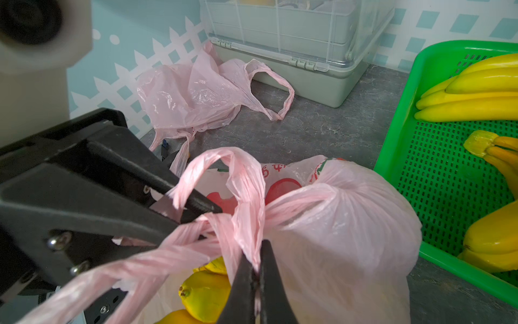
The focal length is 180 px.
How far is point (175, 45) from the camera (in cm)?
56.7
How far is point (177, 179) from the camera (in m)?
0.107
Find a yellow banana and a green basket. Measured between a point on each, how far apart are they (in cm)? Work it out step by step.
Yellow banana: at (468, 114), depth: about 30.5 cm
Green basket: at (454, 188), depth: about 29.3 cm
Offset in the image plane: about 12.1 cm
Depth offset = 30.5 - 29.3 = 1.2 cm
Distance = sqrt(offset in the image plane^2 + depth offset^2) = sqrt(12.1^2 + 1.2^2) = 12.2 cm
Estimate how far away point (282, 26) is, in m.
0.364
